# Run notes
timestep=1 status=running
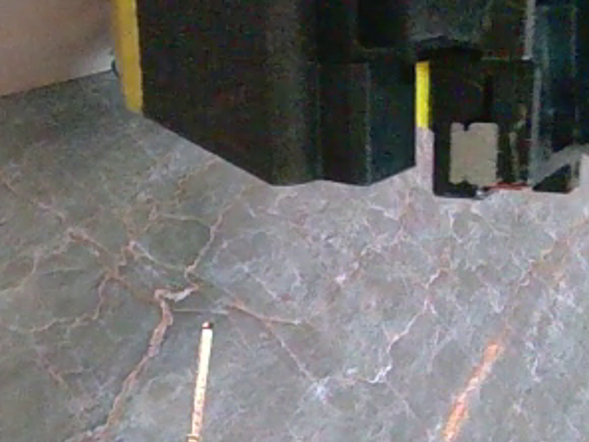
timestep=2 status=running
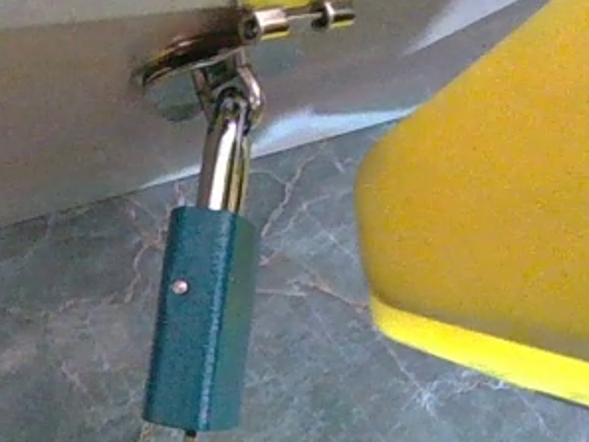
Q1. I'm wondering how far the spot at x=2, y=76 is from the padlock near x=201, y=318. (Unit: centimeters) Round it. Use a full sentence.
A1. The vector from the padlock near x=201, y=318 to the spot at x=2, y=76 has a length of 3 cm.

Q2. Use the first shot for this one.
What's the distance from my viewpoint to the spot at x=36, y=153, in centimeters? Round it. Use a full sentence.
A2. The spot at x=36, y=153 appears at a camera distance of 19 cm.

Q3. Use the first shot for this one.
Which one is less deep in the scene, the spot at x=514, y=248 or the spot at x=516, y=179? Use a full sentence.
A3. Looking at the spot at x=514, y=248 and the spot at x=516, y=179, the camera sits closer to the spot at x=516, y=179.

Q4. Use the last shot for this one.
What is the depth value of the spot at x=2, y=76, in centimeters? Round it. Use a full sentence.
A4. The camera sees the spot at x=2, y=76 at a depth of 7 cm.

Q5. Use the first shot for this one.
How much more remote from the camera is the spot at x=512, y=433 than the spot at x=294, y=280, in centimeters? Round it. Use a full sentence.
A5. The additional distance from the camera to the spot at x=512, y=433, beyond the spot at x=294, y=280, is 4 cm.

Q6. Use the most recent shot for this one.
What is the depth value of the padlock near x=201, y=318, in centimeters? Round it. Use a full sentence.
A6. The distance between the lens and the padlock near x=201, y=318 is 9 cm.

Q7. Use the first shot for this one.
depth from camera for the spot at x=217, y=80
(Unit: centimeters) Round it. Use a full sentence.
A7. From the look of it, the spot at x=217, y=80 is 14 cm from the camera.

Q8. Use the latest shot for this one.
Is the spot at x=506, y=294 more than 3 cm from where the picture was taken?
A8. Yep

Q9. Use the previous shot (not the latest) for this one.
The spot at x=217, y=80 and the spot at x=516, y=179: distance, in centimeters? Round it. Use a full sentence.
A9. The real-world distance between the spot at x=217, y=80 and the spot at x=516, y=179 is approximately 5 cm.

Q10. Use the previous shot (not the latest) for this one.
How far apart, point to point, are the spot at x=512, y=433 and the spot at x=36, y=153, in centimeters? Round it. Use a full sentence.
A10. The distance separating the spot at x=512, y=433 and the spot at x=36, y=153 is roughly 18 cm.

